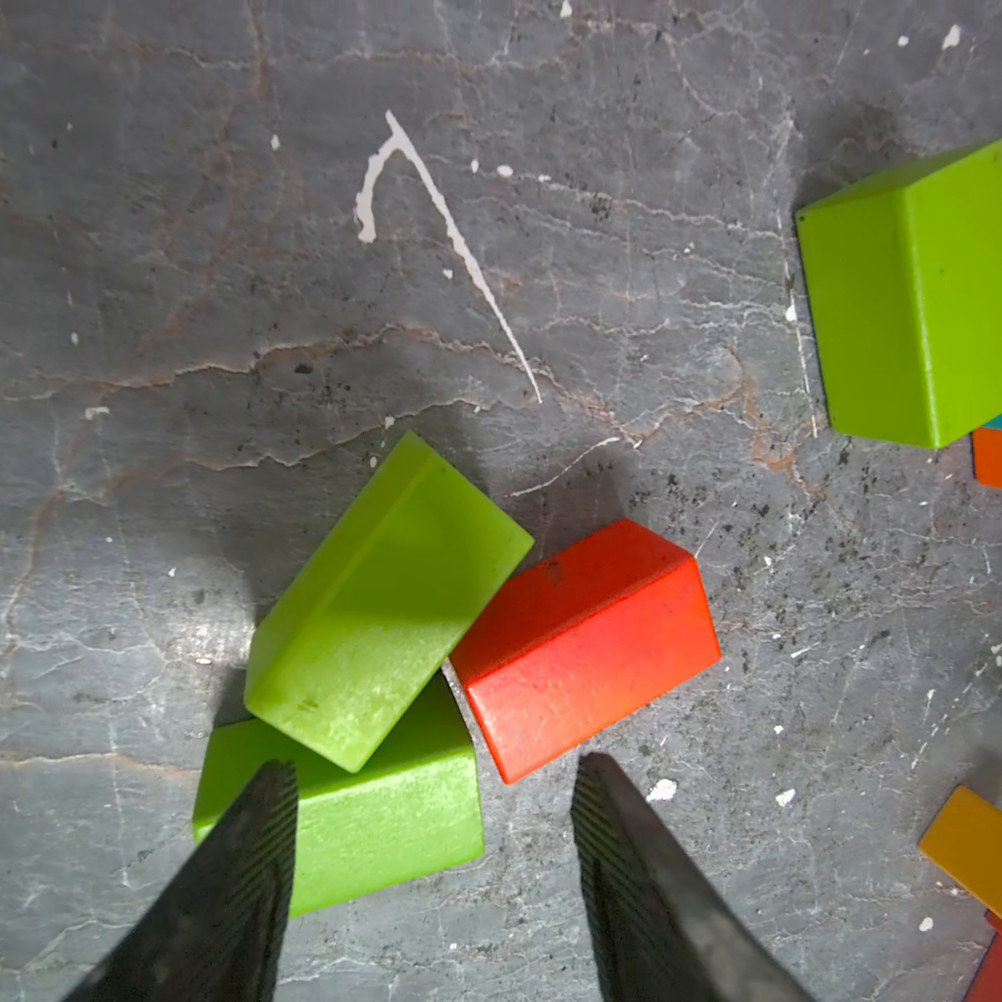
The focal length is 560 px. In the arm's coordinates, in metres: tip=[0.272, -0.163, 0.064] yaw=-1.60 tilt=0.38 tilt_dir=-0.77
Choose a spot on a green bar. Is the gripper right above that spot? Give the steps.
Green bar: pixel (390, 822)
Spot straight below the gripper: (406, 718)
Gap right in the picture ≈ -0.003 m
Gap up in the picture ≈ -0.024 m
Picture right, in the arm's axes = (cos(yaw), sin(yaw)) = (cos(-1.60), sin(-1.60)) = (-0.029, -1.000)
Picture up, in the arm's axes = (-sin(yaw), cos(yaw)) = (1.000, -0.029)
Move = gap right · picture right + gap up · picture up = -0.003 · (-0.029, -1.000) + (-0.024) · (1.000, -0.029) = (-0.024, 0.004) m
New position = tip + move = (0.272, -0.163) + (-0.024, 0.004) = (0.248, -0.159) m
Distance to move = √((-0.024)² + 0.004²) = 0.024 m
Lined up (within 0.02 m)? 0.024 ≥ 0.02, so no
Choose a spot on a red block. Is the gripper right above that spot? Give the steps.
Red block: pixel (596, 631)
Spot straight below the gripper: (406, 718)
Gap right in the picture ≈ 0.044 m
Gap up in the picture ≈ 0.013 m
Picture right, in the arm's axes = (cos(yaw), sin(yaw)) = (cos(-1.60), sin(-1.60)) = (-0.029, -1.000)
Picture up, in the arm's axes = (-sin(yaw), cos(yaw)) = (1.000, -0.029)
Move = gap right · picture right + gap up · picture up = 0.044 · (-0.029, -1.000) + 0.013 · (1.000, -0.029) = (0.012, -0.044) m
New position = tip + move = (0.272, -0.163) + (0.012, -0.044) = (0.284, -0.207) m
Distance to move = √(0.012² + (-0.044)²) = 0.046 m
Lined up (within 0.02 m)? 0.046 ≥ 0.02, so no
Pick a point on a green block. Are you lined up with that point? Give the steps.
Green block: pixel (908, 255)
Spot straight below the gripper: (406, 718)
Gap right in the picture ≈ 0.114 m
Gap up in the picture ≈ 0.090 m
Picture right, in the arm's axes = (cos(yaw), sin(yaw)) = (cos(-1.60), sin(-1.60)) = (-0.029, -1.000)
Picture up, in the arm's axes = (-sin(yaw), cos(yaw)) = (1.000, -0.029)
Move = gap right · picture right + gap up · picture up = 0.114 · (-0.029, -1.000) + 0.090 · (1.000, -0.029) = (0.087, -0.117) m
New position = tip + move = (0.272, -0.163) + (0.087, -0.117) = (0.359, -0.280) m
Distance to move = √(0.087² + (-0.117)²) = 0.146 m
Lined up (within 0.02 m)? 0.146 ≥ 0.02, so no
